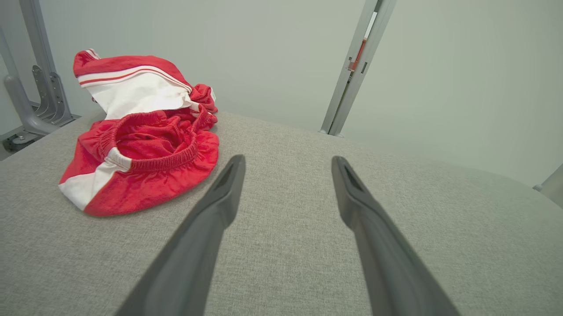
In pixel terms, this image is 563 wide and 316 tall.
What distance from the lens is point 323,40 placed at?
640mm

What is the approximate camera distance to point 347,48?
0.649 m

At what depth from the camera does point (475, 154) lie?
2.681 ft

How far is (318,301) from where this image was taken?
18.7 centimetres

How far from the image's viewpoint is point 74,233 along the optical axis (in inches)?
7.43

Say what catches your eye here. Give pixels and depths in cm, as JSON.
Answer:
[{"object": "garment", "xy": [141, 144], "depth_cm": 24.3}]

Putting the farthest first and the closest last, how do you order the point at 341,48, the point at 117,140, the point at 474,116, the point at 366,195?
the point at 474,116, the point at 341,48, the point at 117,140, the point at 366,195

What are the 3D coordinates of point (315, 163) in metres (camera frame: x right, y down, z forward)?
(0.056, 0.022, 0.353)

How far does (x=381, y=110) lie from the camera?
74.7 centimetres

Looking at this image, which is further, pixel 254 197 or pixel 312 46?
pixel 312 46

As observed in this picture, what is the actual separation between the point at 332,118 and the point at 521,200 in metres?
0.524

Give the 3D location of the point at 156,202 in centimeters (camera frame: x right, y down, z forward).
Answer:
(-13.0, 5.5, 22.2)

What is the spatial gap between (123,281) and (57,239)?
0.253ft

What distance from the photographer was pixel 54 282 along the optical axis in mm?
156

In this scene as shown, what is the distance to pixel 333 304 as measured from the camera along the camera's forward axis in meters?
0.188

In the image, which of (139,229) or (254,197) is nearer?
(139,229)

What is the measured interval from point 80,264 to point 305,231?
8.17 inches

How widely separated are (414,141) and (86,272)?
0.928m
